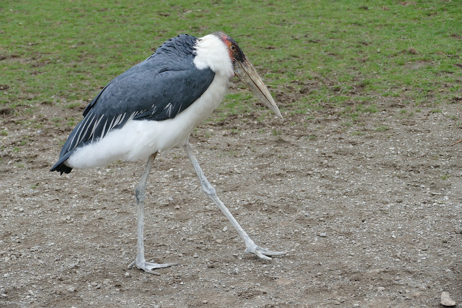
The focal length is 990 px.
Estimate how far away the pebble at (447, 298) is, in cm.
697.3
